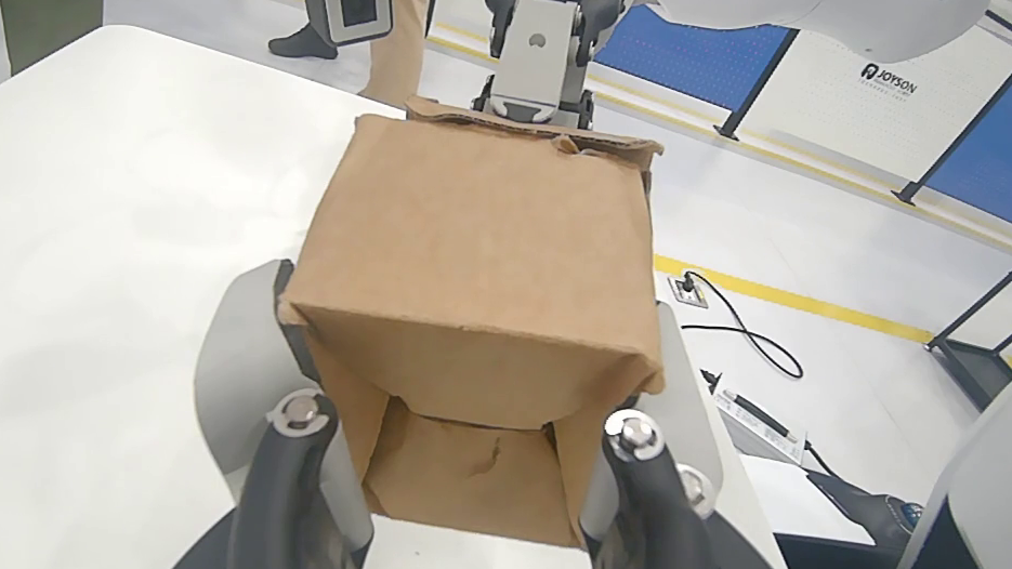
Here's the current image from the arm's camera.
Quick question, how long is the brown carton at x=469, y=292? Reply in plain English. My estimate is 10.7 cm.
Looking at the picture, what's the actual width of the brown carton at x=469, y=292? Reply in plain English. Maybe 7.4 cm.
